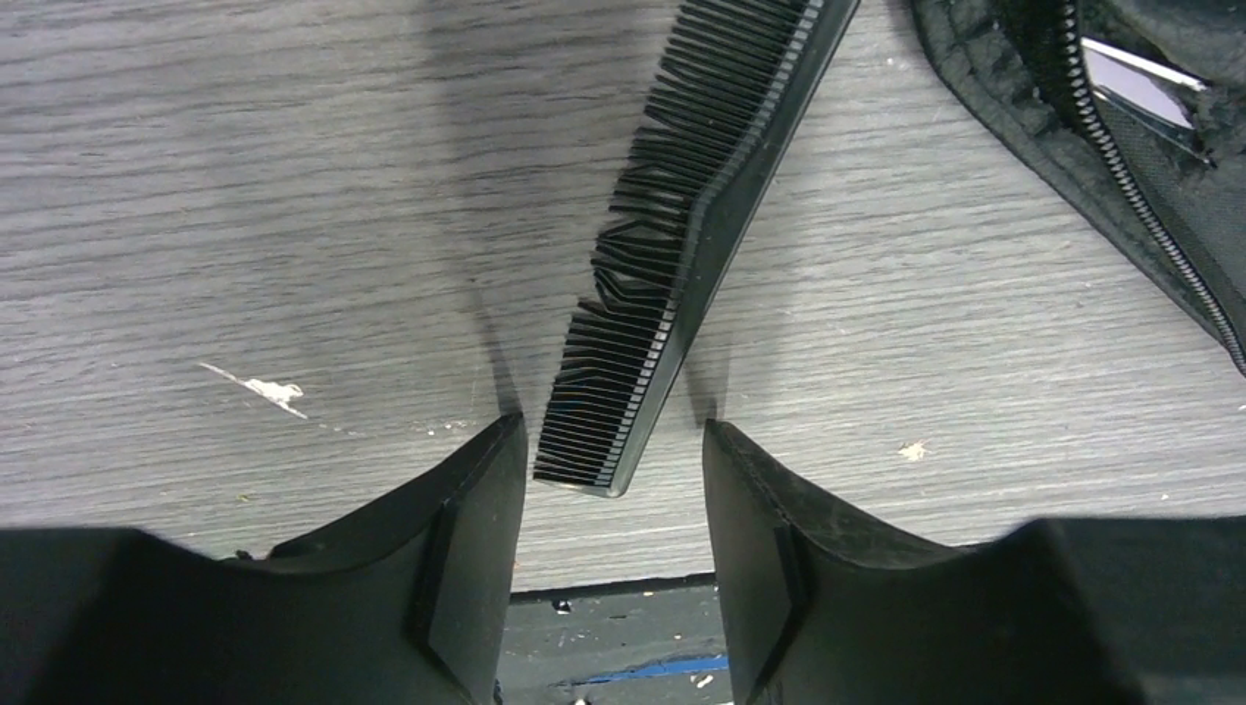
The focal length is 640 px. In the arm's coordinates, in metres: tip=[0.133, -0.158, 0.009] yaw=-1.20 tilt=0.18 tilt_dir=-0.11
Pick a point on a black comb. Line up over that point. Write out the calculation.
Black comb: pixel (750, 47)
Where the gripper would land: (609, 429)
Error right in the image ≈ 0.022 m
Error up in the image ≈ 0.085 m
Image right, in the arm's axes = (cos(yaw), sin(yaw)) = (cos(-1.20), sin(-1.20)) = (0.362, -0.932)
Image up, in the arm's axes = (-sin(yaw), cos(yaw)) = (0.932, 0.362)
Move = error right × image right + error up × image up = 0.022 × (0.362, -0.932) + 0.085 × (0.932, 0.362) = (0.087, 0.010) m
Goal = tip + move = (0.133, -0.158) + (0.087, 0.010) = (0.220, -0.148) m
Length of the move = √(0.087² + 0.010²) = 0.088 m
Lined up to begin with (within 0.02 m)? 0.088 ≥ 0.02, so no
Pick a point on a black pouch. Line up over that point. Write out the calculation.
Black pouch: pixel (1101, 81)
Where the gripper would land: (609, 429)
Error right in the image ≈ 0.072 m
Error up in the image ≈ 0.081 m
Image right, in the arm's axes = (cos(yaw), sin(yaw)) = (cos(-1.20), sin(-1.20)) = (0.362, -0.932)
Image up, in the arm's axes = (-sin(yaw), cos(yaw)) = (0.932, 0.362)
Move = error right × image right + error up × image up = 0.072 × (0.362, -0.932) + 0.081 × (0.932, 0.362) = (0.102, -0.038) m
Goal = tip + move = (0.133, -0.158) + (0.102, -0.038) = (0.235, -0.196) m
Length of the move = √(0.102² + (-0.038)²) = 0.109 m
Lined up to begin with (within 0.02 m)? 0.109 ≥ 0.02, so no
